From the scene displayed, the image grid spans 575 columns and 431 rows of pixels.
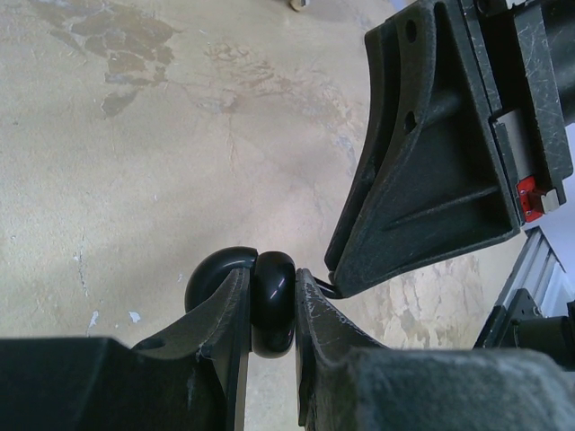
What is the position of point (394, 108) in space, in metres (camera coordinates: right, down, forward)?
(0.047, -0.050, 0.159)

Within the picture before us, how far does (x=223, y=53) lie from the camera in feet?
1.092

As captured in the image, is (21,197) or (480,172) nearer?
(480,172)

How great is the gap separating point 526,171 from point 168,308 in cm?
20.8

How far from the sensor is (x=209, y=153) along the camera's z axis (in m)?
0.283

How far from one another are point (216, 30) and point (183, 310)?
0.268 m

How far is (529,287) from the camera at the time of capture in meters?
0.540

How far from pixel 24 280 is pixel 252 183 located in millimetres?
170

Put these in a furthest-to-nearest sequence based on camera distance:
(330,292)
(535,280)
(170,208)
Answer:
1. (535,280)
2. (170,208)
3. (330,292)

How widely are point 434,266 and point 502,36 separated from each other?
0.334 metres

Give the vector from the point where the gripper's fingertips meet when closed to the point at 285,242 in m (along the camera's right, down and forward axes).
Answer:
(0.002, -0.004, 0.150)

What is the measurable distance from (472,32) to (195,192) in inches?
7.99

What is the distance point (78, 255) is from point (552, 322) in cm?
50.1

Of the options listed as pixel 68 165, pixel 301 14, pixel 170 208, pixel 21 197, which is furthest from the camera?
pixel 301 14

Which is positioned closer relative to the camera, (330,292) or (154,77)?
(330,292)

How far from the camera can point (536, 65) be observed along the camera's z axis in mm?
119

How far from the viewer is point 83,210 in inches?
8.42

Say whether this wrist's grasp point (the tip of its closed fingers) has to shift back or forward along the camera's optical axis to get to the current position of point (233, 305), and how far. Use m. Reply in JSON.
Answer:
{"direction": "back", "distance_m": 0.048}

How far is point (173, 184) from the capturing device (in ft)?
0.839

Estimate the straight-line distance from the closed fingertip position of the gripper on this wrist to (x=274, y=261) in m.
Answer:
0.008

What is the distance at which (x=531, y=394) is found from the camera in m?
0.030

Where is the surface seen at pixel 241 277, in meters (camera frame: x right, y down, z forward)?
(-0.019, 0.022, 0.130)

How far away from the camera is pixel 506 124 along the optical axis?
13.2 centimetres

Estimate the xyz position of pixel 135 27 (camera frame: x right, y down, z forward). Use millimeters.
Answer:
(-129, -157, 283)

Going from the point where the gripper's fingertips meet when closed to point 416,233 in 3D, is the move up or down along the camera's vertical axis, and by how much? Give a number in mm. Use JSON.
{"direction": "up", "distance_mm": 18}

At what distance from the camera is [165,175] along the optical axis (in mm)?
254

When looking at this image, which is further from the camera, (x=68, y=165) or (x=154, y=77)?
(x=154, y=77)
